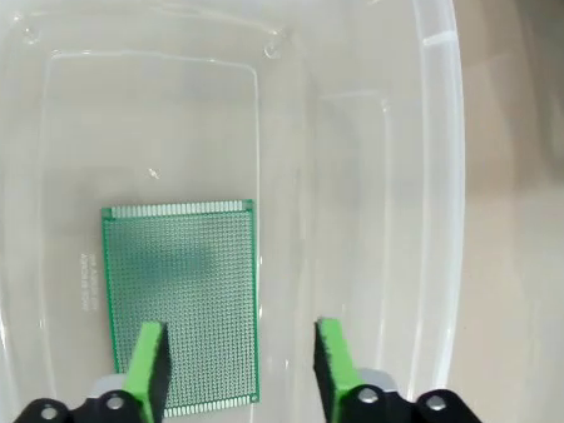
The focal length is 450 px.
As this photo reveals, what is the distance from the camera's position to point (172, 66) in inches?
8.64

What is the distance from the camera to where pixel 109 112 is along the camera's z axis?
20.9 centimetres

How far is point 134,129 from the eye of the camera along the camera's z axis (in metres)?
0.215

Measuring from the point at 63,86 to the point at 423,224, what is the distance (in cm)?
17.9

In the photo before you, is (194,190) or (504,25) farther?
(504,25)

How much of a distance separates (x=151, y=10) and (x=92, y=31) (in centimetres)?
3.2

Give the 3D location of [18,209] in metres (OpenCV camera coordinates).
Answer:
(-0.128, -0.001, 0.194)

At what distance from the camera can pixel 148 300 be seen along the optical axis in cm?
22.4

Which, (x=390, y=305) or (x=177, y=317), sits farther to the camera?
(x=177, y=317)

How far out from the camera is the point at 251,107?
0.239 meters

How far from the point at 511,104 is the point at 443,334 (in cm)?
23.7

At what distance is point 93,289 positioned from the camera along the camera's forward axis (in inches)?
8.37

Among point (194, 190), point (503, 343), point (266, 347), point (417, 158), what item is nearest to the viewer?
point (417, 158)

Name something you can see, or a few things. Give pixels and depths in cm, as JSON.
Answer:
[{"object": "longer PCB", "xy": [179, 299], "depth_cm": 23.1}]

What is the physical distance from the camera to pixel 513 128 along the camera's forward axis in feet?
1.092

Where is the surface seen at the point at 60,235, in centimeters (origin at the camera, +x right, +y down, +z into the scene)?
(-10.8, 1.2, 20.4)

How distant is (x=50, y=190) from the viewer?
0.200 m

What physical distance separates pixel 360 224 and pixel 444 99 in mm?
87
